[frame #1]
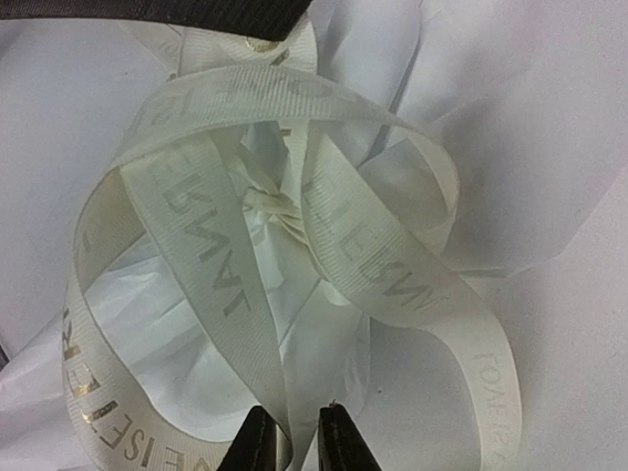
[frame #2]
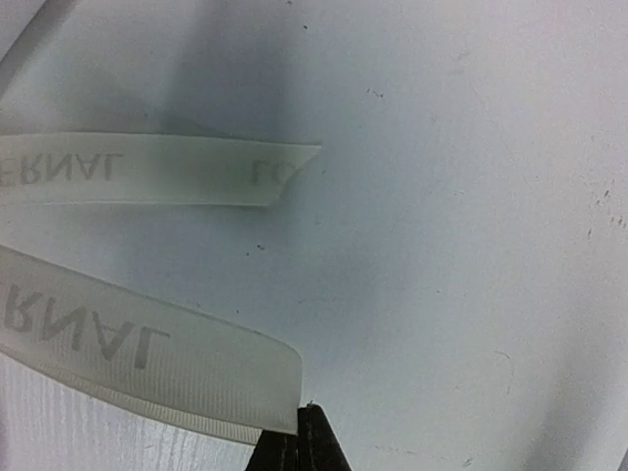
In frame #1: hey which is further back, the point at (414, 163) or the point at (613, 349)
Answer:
point at (613, 349)
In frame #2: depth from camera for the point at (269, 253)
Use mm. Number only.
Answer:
140
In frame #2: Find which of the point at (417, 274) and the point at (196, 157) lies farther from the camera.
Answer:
point at (417, 274)
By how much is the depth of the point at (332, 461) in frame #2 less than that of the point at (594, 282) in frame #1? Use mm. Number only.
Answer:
90
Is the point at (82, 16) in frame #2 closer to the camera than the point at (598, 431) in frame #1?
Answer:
yes
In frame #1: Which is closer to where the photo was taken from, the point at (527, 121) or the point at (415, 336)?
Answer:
point at (527, 121)
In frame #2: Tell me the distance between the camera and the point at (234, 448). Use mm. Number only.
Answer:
138
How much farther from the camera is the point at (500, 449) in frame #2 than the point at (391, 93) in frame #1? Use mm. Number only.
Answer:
64
